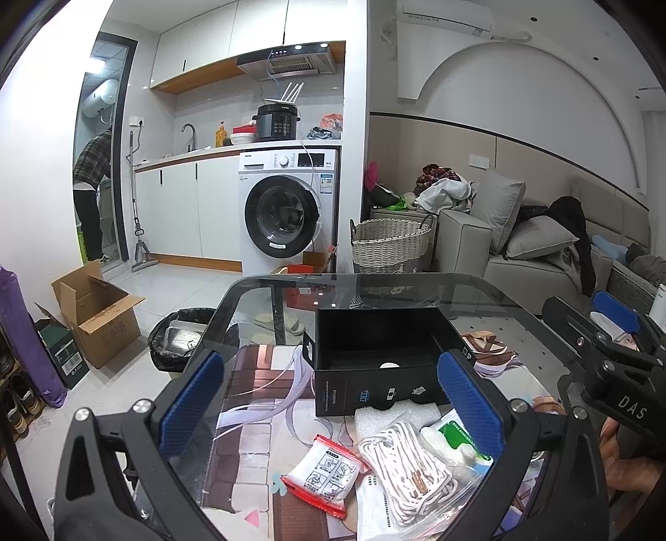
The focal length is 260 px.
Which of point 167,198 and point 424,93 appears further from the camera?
point 167,198

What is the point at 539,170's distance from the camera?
1459mm

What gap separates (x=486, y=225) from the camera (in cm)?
111.5

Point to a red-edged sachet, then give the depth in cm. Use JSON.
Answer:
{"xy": [325, 475], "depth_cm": 16.7}

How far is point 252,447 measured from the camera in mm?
206

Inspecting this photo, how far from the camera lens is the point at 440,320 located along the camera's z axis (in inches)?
12.95

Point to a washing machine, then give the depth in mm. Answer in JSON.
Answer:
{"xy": [287, 217], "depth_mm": 1492}

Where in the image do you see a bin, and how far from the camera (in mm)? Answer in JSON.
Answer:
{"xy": [183, 337], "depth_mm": 558}

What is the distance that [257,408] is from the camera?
10.04 inches

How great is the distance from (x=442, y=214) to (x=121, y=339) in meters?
1.868

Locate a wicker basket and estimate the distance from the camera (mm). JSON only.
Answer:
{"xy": [389, 246], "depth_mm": 1171}

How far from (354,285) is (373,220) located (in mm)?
912

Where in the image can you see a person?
(90, 187)

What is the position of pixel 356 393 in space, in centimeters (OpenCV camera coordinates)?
(2.5, 11.7, 23.8)

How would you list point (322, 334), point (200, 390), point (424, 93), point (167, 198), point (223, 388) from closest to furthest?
point (200, 390) → point (223, 388) → point (322, 334) → point (424, 93) → point (167, 198)

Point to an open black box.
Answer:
[383, 362]

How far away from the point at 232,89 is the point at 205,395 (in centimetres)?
247.7

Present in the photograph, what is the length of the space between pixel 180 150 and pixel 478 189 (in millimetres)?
2573

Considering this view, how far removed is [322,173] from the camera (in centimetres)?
131.9

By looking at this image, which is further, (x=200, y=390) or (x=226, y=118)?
(x=226, y=118)

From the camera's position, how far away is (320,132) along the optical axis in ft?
4.487

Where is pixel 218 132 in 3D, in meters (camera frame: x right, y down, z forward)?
(-0.926, -1.184, 1.703)

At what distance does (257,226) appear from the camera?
1.471m
